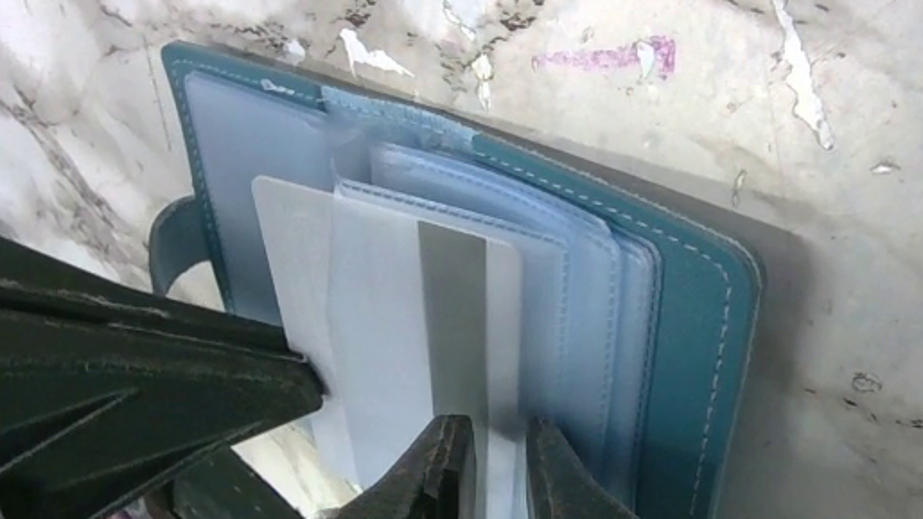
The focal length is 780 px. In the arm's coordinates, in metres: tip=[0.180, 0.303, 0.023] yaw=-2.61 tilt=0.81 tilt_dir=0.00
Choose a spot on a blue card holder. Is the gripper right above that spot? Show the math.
Blue card holder: at (245, 133)
Where the gripper would land: (507, 428)
Offset right in the picture ≈ -0.074 m
Offset up in the picture ≈ 0.046 m
Picture right, in the arm's axes = (cos(yaw), sin(yaw)) = (cos(-2.61), sin(-2.61)) = (-0.862, -0.507)
Picture up, in the arm's axes = (-sin(yaw), cos(yaw)) = (0.507, -0.862)
Move = offset right × picture right + offset up × picture up = -0.074 × (-0.862, -0.507) + 0.046 × (0.507, -0.862) = (0.087, -0.002) m
Target = tip + move = (0.180, 0.303) + (0.087, -0.002) = (0.267, 0.301) m
Distance to move = √(0.087² + (-0.002)²) = 0.087 m
Lined up (within 0.02 m)? 0.087 ≥ 0.02, so no
